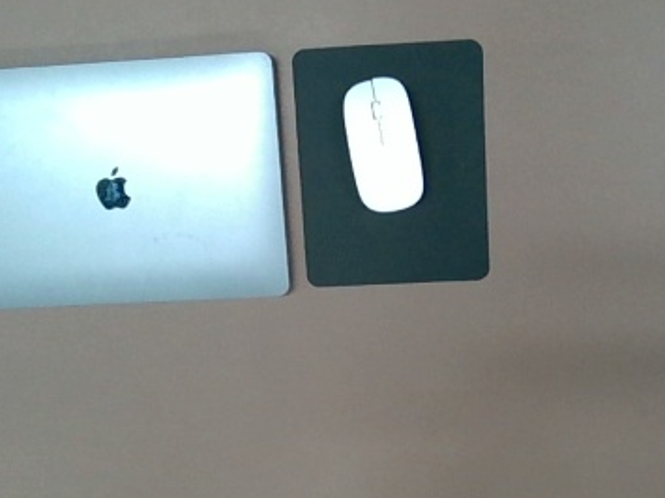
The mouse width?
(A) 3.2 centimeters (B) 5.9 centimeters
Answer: (B)
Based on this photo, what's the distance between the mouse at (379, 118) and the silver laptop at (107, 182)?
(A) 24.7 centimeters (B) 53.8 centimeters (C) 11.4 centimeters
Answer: (A)
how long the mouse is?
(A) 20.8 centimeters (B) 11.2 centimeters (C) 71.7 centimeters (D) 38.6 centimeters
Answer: (B)
